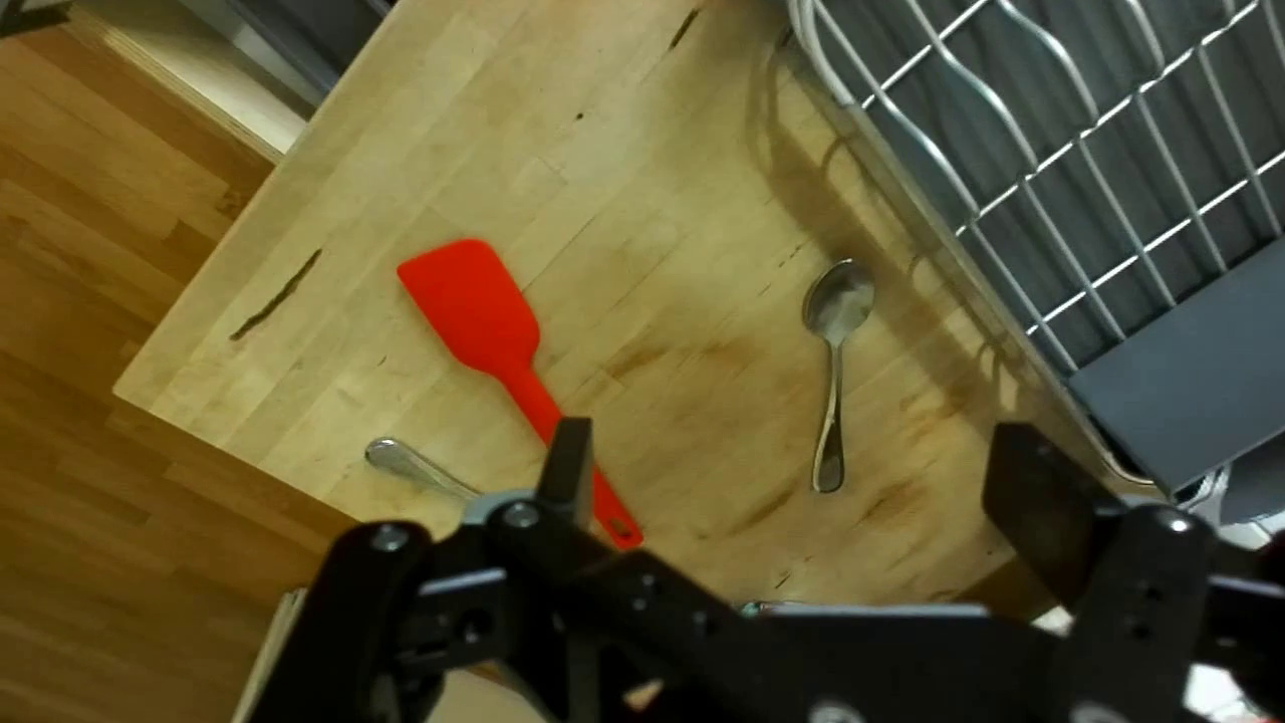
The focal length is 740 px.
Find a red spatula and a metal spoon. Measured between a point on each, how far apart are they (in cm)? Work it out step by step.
Red spatula: at (457, 279), depth ≈ 41.8 cm
Metal spoon: at (395, 458), depth ≈ 48.0 cm
Difference across the image ≈ 12.3 cm
Depth difference = 48.0 - 41.8 = 6.2 cm
Total distance = √(difference across the image² + depth difference²) = √(12.3² + 6.2²) = 13.8 cm
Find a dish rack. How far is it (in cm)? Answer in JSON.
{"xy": [1077, 116], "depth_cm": 35.5}
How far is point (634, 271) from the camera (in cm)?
43.0
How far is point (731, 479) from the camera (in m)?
0.52
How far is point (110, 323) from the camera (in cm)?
138.3
